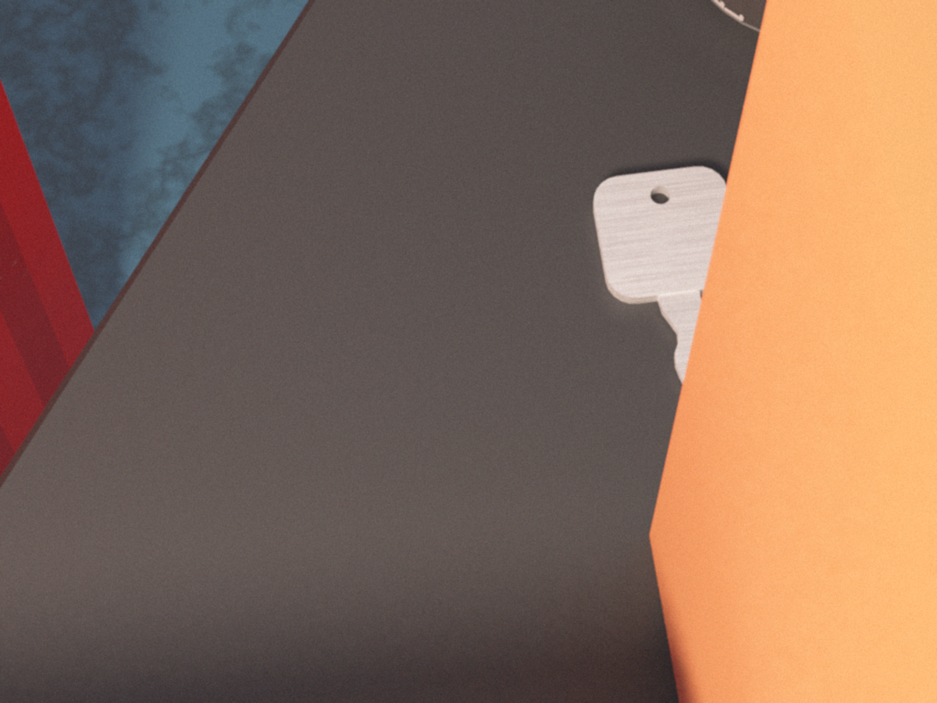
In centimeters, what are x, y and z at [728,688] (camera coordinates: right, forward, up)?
(4.0, 35.7, -5.2)

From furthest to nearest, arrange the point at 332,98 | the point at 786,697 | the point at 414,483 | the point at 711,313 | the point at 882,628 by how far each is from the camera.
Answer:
the point at 332,98 → the point at 414,483 → the point at 711,313 → the point at 786,697 → the point at 882,628

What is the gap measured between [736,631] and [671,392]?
0.107m

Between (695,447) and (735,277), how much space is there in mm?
61

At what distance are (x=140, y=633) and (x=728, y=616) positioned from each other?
12.6cm

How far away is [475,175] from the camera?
1.515ft

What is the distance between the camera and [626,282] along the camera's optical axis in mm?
449

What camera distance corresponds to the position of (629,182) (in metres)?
0.458

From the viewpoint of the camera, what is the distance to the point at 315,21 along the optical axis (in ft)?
1.560

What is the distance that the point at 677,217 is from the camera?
0.455 m

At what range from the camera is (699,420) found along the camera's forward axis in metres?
0.352

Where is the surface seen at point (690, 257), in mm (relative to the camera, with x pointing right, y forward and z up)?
(43, 451, 18)

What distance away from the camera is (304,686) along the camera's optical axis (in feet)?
1.382

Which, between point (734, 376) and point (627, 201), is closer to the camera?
point (734, 376)

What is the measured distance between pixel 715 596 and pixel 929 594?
0.139 meters

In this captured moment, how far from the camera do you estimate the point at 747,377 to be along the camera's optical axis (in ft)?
0.999

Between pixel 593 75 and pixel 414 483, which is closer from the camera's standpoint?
pixel 414 483
